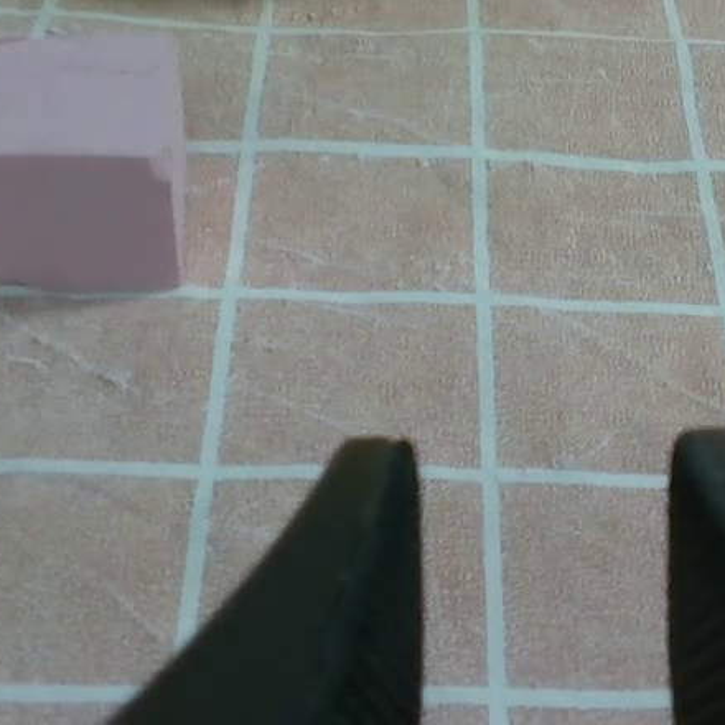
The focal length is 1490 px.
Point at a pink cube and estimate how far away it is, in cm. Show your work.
Position in the image: (79, 104)
Opposite edges: (78, 35), (78, 290)
Apparent span = 290 - 35 = 255 px
Physical span ≈ 4.7 cm
Distance from the camera = focal length * physical span / apparent span = 1490 * 4.7 / 255 = 27.5 cm
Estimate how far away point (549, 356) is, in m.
0.271
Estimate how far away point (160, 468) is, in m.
0.250
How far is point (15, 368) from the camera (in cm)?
26.4
